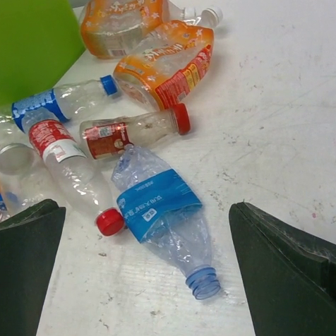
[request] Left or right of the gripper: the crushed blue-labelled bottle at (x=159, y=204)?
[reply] Right
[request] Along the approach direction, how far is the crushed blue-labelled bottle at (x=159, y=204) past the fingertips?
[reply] 11.4 cm
